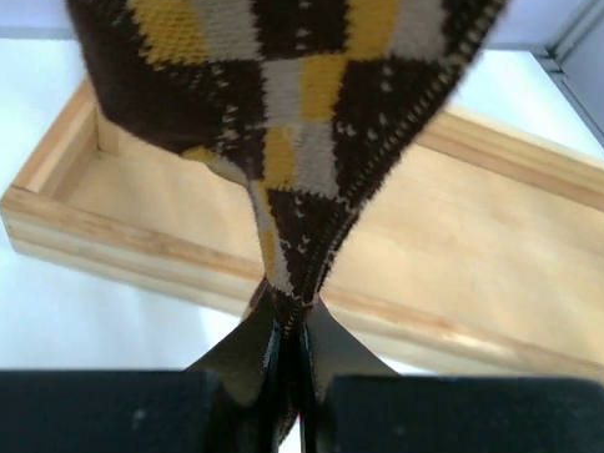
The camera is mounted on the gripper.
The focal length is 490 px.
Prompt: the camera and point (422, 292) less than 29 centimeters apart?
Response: no

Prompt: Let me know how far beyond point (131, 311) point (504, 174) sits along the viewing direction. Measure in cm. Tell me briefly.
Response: 17 centimeters, approximately.

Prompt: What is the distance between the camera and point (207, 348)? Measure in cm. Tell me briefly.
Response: I'd estimate 31 centimeters.

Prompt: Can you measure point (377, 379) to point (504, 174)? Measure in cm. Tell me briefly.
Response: I get 49 centimeters.

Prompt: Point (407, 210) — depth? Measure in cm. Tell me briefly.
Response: Close to 42 centimeters.

